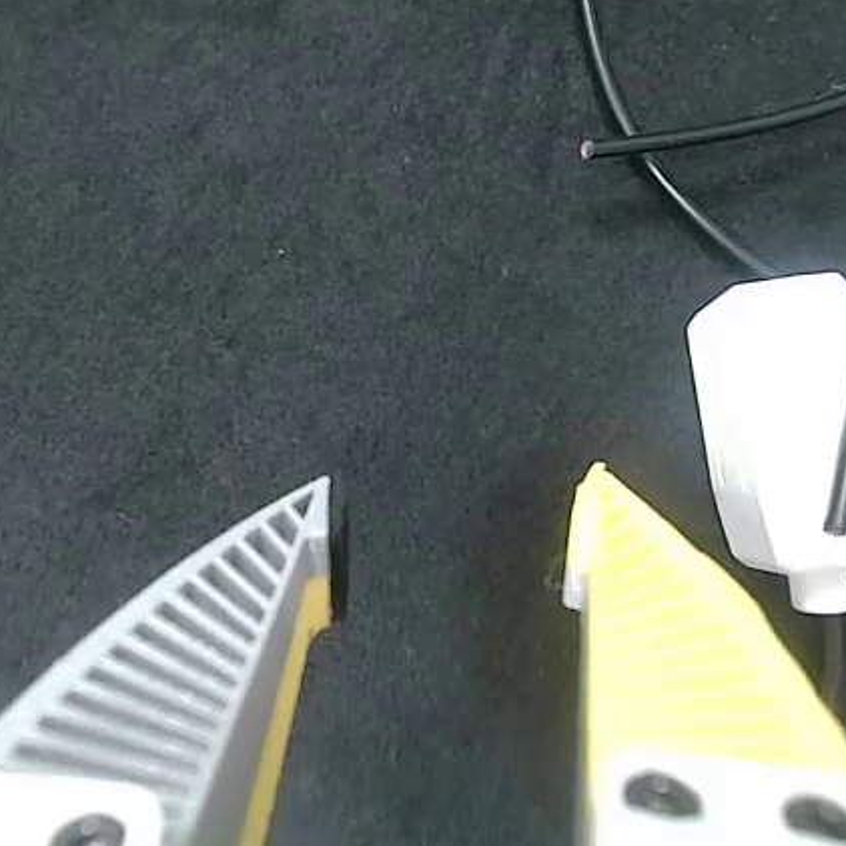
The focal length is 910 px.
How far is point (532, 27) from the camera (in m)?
0.19
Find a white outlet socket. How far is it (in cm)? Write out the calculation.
Location: (786, 426)
Endpoints: (764, 278), (822, 614)
Size in pixels = sqrt((822 - 764)^2 + (614 - 278)^2) = 341 px
True size: about 5.7 cm
Distance = focal length * true size / size in pixels = 910 * 5.7 / 341 = 15.2 cm
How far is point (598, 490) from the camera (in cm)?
12.5
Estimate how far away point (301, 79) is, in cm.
18.9
